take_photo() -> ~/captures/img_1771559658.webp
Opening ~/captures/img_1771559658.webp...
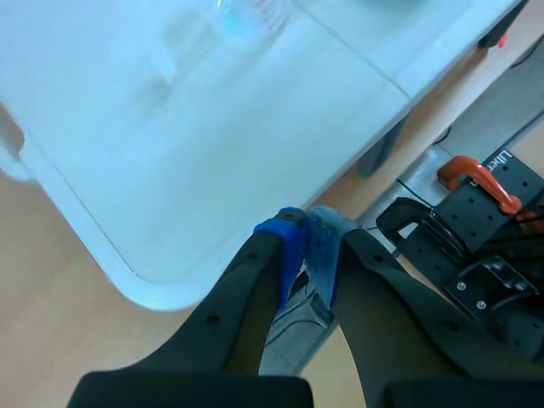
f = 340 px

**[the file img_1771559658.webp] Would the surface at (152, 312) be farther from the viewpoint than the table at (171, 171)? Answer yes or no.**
yes

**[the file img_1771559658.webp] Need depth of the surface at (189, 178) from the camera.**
~27.6 centimetres

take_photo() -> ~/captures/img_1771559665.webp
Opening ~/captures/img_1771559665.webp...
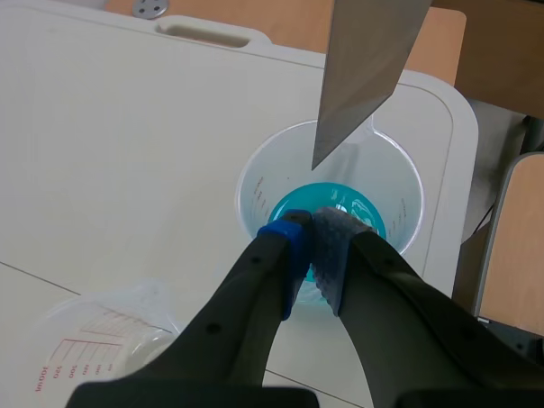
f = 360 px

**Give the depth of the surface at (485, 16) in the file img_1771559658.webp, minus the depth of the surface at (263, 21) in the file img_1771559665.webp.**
-44.4 centimetres

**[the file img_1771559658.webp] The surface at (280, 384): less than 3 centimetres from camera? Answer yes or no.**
no

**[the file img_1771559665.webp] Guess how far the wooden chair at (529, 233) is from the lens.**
~45.5 centimetres

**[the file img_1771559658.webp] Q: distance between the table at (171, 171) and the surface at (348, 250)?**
~21.5 centimetres

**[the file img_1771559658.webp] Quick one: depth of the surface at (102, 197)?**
~28.6 centimetres

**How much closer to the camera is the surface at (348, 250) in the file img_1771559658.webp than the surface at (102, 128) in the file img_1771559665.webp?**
22.8 centimetres

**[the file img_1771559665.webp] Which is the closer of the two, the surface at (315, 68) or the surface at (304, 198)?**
the surface at (304, 198)

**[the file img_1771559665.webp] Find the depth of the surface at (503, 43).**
~80.6 centimetres

